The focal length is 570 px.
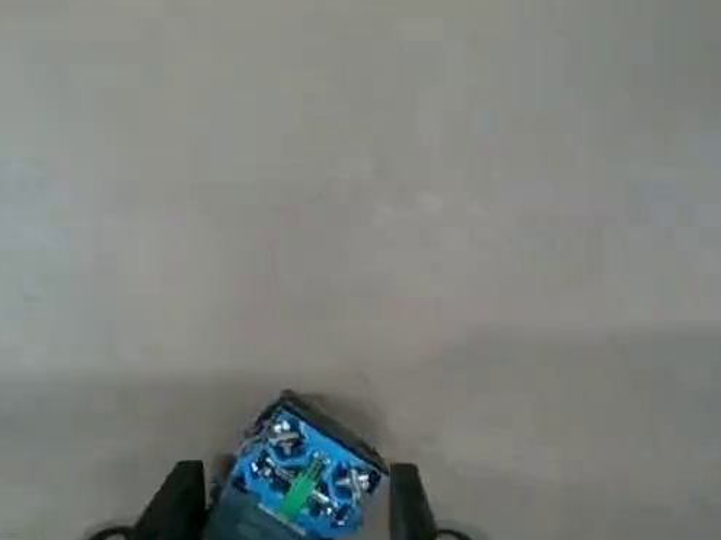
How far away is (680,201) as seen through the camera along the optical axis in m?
0.17

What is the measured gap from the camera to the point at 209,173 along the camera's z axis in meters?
0.16

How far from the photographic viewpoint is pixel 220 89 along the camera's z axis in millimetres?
157

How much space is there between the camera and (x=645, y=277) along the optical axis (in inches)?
6.56

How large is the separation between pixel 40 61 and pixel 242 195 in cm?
6.6

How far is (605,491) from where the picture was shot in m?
0.16

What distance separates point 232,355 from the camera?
6.08 inches

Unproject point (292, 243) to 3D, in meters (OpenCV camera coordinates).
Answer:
(-0.019, -0.007, 0.157)

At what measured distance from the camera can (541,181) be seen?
0.17m

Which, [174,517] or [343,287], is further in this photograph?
[343,287]

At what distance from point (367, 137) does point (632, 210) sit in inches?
3.10

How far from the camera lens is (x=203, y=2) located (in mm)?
157

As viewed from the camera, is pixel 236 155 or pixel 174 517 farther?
pixel 236 155

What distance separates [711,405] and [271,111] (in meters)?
0.15

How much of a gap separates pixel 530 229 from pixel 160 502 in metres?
0.12

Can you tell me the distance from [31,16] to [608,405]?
19.5 cm

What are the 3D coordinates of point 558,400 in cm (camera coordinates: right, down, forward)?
(5.6, 3.8, 16.2)

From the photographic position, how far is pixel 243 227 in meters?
0.16

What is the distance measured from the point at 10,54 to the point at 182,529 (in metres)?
0.13

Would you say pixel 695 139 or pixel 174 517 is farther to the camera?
pixel 695 139

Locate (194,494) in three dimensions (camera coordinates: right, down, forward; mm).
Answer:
(-40, 54, 131)
